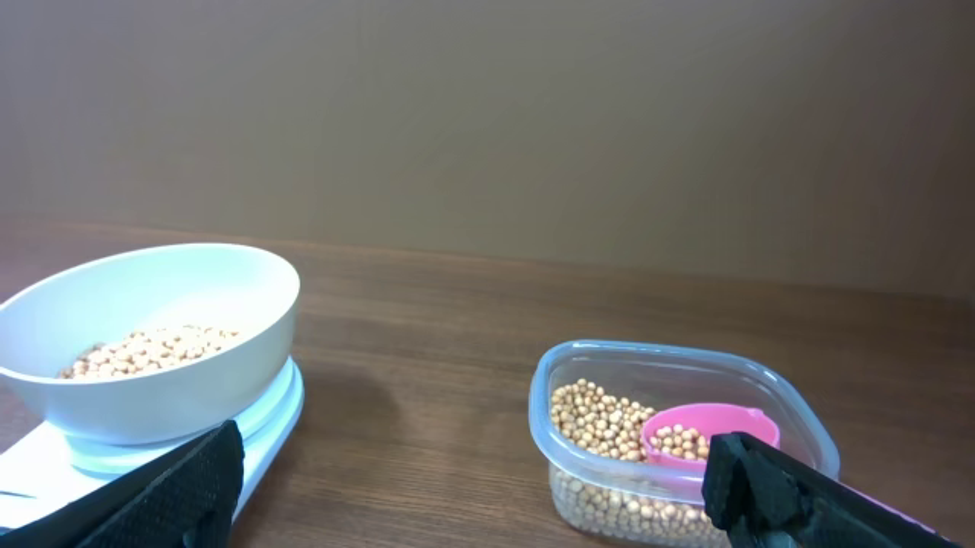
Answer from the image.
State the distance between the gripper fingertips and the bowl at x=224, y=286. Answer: The bowl at x=224, y=286 is located 34.7 centimetres from the end effector's fingertips.
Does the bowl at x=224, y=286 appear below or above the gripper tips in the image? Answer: The bowl at x=224, y=286 appears above the gripper tips in the image.
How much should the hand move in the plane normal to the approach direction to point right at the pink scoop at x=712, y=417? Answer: To line the gripper up with the pink scoop at x=712, y=417 in its own frame, it should move 14.4 centimetres right and 14.1 centimetres down.
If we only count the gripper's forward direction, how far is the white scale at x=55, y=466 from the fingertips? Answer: Depth-wise, along the approach, the white scale at x=55, y=466 lies in front of the fingers by 13.8 centimetres.
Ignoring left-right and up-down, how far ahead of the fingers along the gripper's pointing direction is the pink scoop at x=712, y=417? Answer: To be level with the pink scoop at x=712, y=417, the gripper must still advance 17.4 centimetres.
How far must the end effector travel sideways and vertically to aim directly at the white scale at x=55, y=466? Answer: In its own frame, the gripper should go toward the white scale at x=55, y=466 by 24.8 centimetres left and 14.9 centimetres down.
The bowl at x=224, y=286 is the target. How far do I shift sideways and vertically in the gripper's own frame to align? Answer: Aligning the claw with the bowl at x=224, y=286 in the gripper's frame takes 20.0 centimetres left and 9.5 centimetres down.
